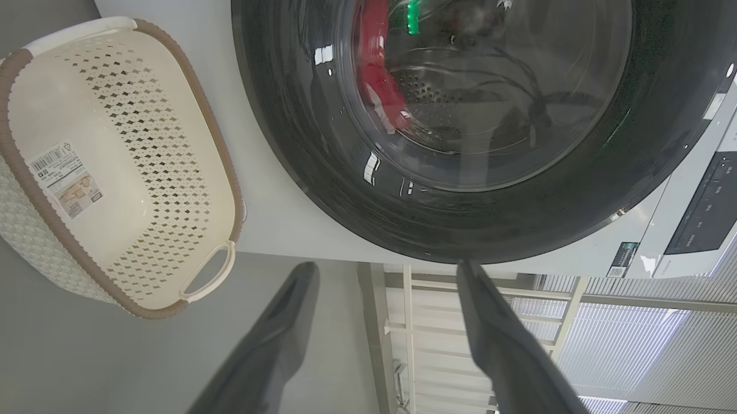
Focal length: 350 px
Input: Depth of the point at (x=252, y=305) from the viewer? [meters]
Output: 0.816m.
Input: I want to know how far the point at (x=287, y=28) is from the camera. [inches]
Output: 14.5in from the camera.
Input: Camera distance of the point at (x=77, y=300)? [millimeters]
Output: Estimated at 429mm.
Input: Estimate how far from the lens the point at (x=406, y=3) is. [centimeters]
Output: Close to 41.7cm.
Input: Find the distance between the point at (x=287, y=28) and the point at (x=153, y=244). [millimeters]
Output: Approximately 326mm.
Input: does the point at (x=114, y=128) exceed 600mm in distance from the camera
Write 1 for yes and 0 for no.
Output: 0
